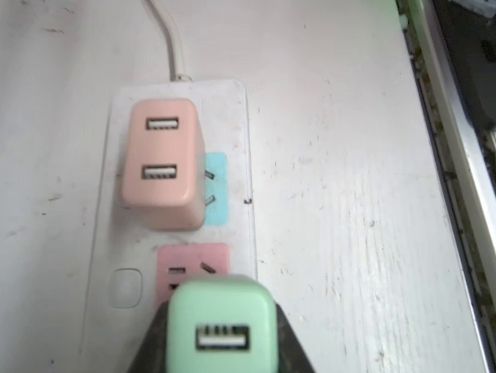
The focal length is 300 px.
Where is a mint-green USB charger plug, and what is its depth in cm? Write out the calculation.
Position in the image: (222, 317)
Endpoints: (166, 348), (277, 348)
Size in pixels = 277 - 166 = 111 px
Physical size ≈ 2.5 cm
Distance from the camera = focal length * physical size / size in pixels = 300 * 2.5 / 111 = 6.8 cm
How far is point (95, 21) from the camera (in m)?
0.238
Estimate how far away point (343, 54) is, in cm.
20.6
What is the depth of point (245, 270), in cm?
13.6
